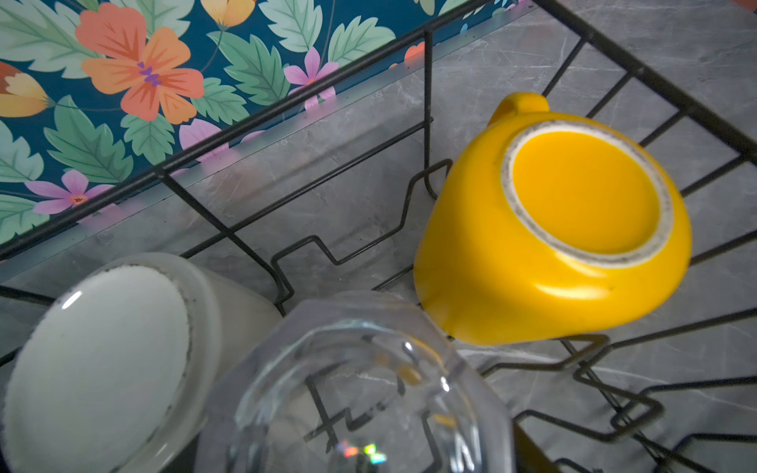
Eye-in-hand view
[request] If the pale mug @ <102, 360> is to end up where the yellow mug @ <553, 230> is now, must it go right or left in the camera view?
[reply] right
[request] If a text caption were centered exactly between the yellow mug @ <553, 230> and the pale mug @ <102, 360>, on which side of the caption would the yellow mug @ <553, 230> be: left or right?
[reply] right
